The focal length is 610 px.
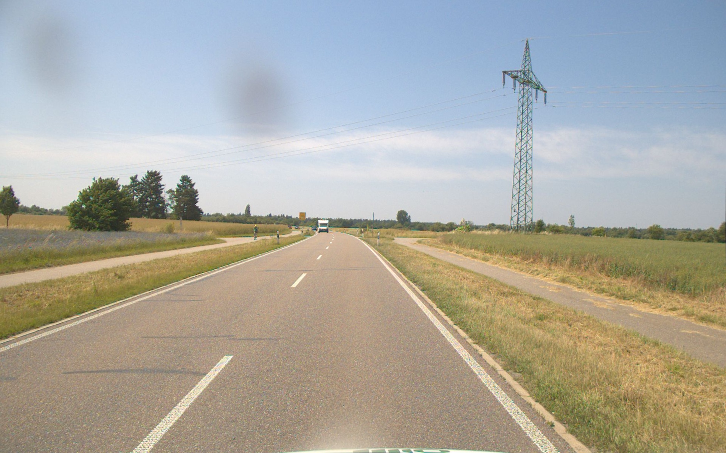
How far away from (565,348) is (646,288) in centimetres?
1129

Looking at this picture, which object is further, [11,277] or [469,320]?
[11,277]

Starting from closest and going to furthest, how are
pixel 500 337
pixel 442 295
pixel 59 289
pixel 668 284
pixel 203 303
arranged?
pixel 500 337 → pixel 203 303 → pixel 442 295 → pixel 59 289 → pixel 668 284

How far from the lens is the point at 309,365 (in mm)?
6601

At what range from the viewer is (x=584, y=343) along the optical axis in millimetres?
7348

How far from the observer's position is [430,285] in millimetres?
14865

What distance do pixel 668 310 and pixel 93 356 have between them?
11803 mm

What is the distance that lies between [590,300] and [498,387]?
34.3 feet

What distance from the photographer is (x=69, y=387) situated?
574 centimetres

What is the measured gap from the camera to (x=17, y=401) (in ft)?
17.3

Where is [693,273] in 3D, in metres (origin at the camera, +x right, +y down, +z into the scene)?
(9.19, 1.38, 17.28)

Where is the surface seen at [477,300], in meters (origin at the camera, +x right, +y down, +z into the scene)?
(2.07, 1.41, 11.65)

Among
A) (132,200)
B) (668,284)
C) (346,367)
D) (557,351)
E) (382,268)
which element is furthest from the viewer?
(132,200)

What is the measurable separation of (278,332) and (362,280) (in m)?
8.13

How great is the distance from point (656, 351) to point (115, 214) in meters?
74.2

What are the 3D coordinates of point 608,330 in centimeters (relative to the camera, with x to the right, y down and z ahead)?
(361, 155, 919)

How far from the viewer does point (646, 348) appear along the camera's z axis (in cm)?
800

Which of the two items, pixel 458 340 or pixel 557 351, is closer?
pixel 557 351

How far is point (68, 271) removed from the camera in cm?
2045

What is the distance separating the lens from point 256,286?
48.7 feet

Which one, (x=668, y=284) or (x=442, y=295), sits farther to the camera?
(x=668, y=284)

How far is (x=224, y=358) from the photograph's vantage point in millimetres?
6940

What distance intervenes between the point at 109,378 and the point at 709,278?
14823mm
